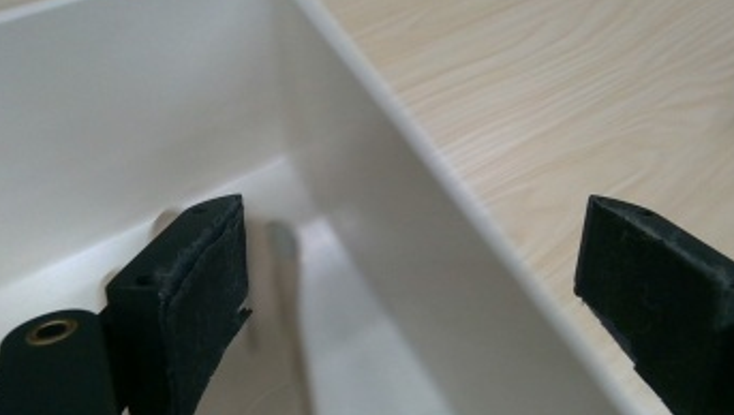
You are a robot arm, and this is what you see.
From the lens, the white bin at (133, 108) is about 8 inches away.
The camera sees the spot at (677, 195) at a depth of 13 inches.
Comparing the spot at (208, 56) and the spot at (600, 22), the more distant object is the spot at (600, 22).
From where the picture was taken, the spot at (493, 45) is about 15 inches away.
Along the camera's viewing axis, the spot at (317, 407) is 10 inches out.
By my estimate, the spot at (722, 18) is 16 inches from the camera.
The distance from the camera to the spot at (28, 118) is 8 inches.
